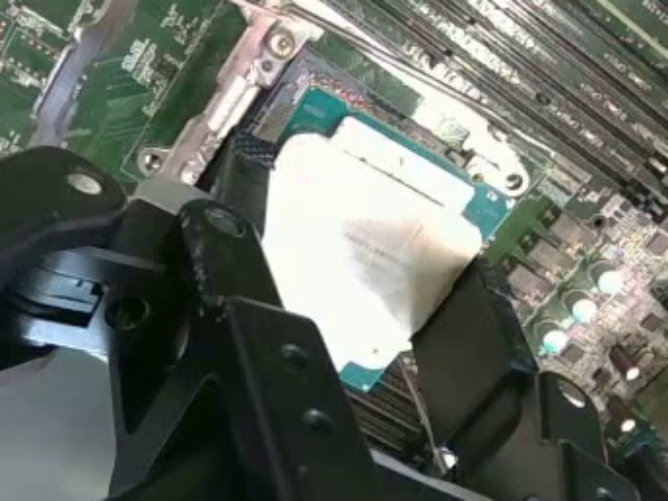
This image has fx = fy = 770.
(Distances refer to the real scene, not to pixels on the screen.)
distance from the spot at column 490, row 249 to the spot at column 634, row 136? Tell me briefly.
0.054m or so.
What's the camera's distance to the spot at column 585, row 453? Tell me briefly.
It's roughly 0.105m from the lens.
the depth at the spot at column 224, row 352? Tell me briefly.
The spot at column 224, row 352 sits about 0.088m away.
